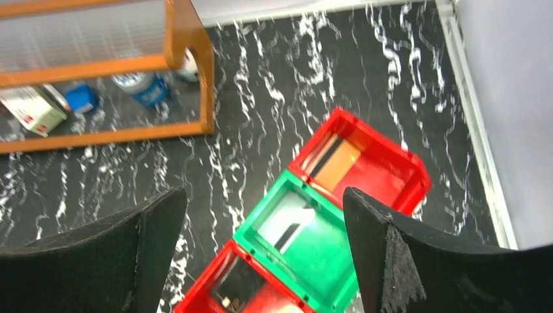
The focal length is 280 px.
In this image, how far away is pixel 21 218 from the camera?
1.654 feet

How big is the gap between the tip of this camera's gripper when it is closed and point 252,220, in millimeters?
246

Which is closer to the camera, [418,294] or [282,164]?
[418,294]

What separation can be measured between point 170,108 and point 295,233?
32.3 cm

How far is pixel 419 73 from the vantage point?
50.0 centimetres

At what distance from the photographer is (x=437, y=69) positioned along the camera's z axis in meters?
0.499

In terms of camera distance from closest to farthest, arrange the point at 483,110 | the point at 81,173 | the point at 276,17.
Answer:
the point at 483,110
the point at 81,173
the point at 276,17

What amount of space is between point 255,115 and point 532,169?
16.96 inches

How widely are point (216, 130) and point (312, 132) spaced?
17.2 cm

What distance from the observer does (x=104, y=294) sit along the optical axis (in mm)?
79

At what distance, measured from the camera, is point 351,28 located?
53.9 centimetres

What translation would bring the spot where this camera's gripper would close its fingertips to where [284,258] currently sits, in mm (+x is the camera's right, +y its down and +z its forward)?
(20, 137, 290)

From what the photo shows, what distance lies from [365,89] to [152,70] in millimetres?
349

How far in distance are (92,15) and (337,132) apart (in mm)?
421

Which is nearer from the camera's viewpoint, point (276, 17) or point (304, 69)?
point (304, 69)

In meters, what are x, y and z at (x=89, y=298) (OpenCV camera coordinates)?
(-0.049, 0.036, 0.073)

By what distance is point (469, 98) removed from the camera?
18.84 inches

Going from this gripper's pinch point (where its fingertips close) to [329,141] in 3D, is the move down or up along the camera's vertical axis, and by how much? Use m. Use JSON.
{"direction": "up", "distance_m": 0.047}

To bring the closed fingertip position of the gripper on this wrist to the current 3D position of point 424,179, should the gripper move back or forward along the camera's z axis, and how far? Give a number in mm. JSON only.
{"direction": "forward", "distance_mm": 240}

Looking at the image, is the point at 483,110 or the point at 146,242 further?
the point at 483,110

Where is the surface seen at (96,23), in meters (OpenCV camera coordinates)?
(-0.262, -0.197, 0.405)

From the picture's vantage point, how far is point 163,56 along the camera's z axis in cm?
36.7

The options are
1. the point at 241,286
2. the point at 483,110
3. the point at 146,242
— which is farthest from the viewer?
the point at 483,110

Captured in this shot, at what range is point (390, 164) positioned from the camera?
1.427 ft

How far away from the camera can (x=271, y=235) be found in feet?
1.473

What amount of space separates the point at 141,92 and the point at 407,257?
50.2 cm

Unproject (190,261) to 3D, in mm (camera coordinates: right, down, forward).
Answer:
(-139, 165, 455)
